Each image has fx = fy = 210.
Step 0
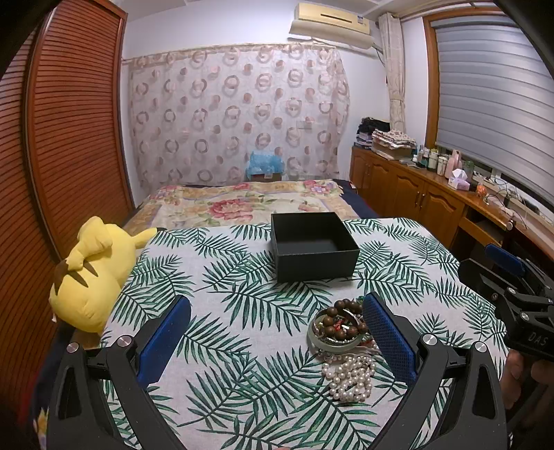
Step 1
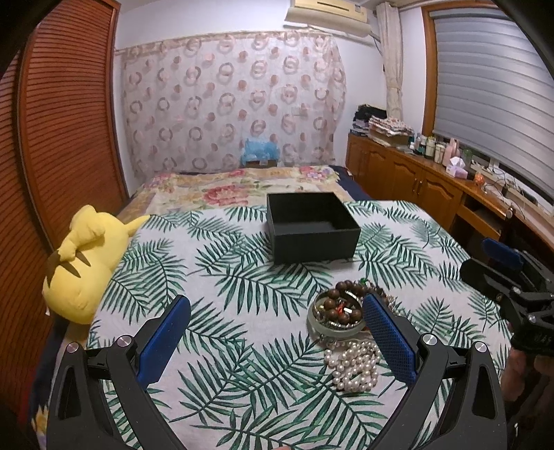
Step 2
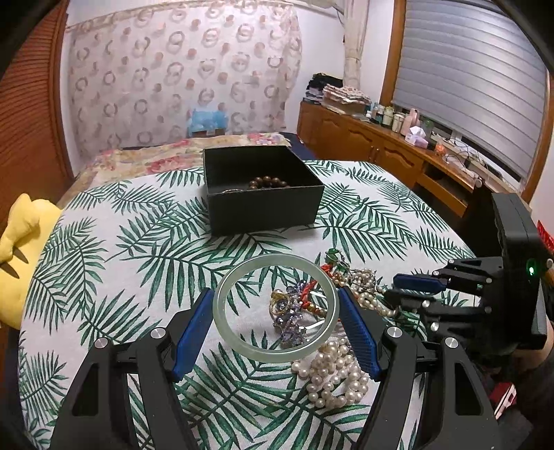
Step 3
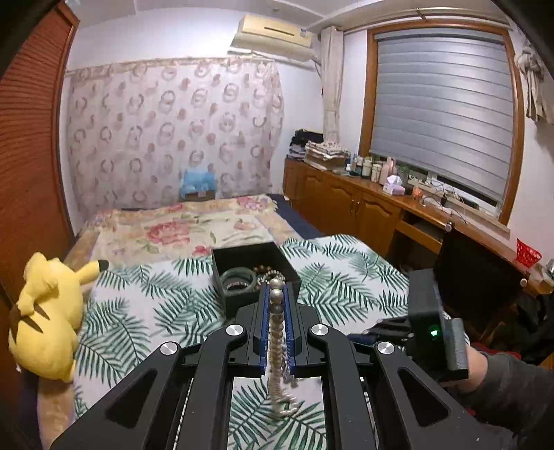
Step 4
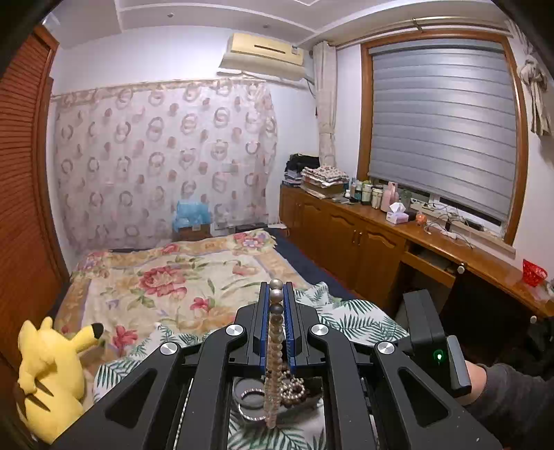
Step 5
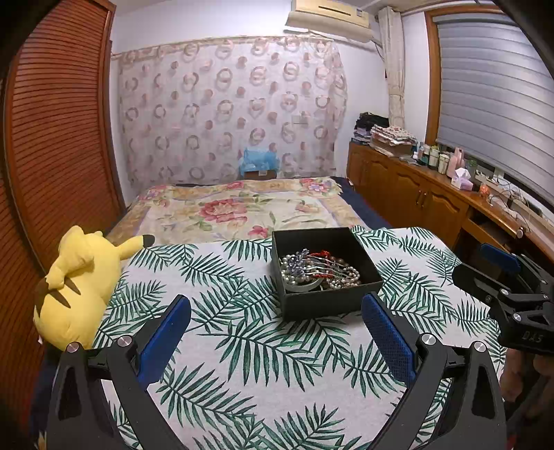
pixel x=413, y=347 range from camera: 0.062 meters.
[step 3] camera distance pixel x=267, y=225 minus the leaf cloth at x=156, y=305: 0.970 meters.
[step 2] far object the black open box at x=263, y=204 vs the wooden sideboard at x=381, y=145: The wooden sideboard.
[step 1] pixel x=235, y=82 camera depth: 1.633 meters.
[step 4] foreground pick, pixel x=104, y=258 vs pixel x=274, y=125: Pixel x=104, y=258.
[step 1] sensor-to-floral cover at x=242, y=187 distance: 1.271 meters.
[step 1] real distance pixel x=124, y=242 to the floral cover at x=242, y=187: 0.822 meters.
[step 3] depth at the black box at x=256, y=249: 0.424 meters.
